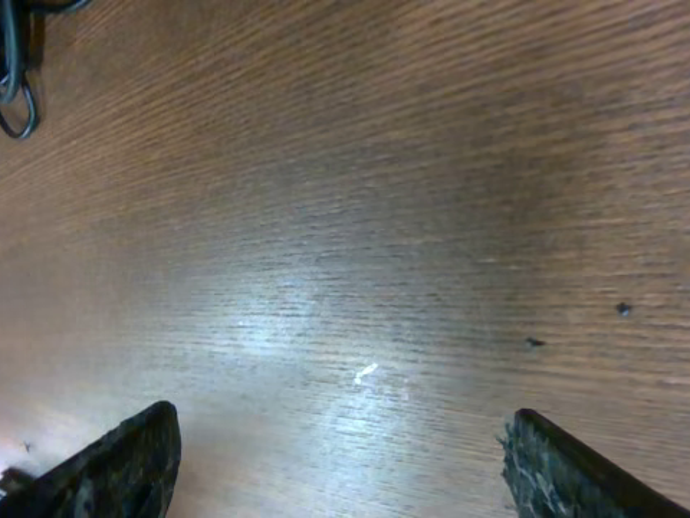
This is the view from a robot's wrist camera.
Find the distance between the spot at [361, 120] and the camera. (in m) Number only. 0.13
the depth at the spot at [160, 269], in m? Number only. 0.21
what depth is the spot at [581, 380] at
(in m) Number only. 0.12
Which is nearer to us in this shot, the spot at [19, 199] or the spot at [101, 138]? spot at [101, 138]
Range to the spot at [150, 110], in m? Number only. 0.18
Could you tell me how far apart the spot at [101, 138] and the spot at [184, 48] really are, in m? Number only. 0.07
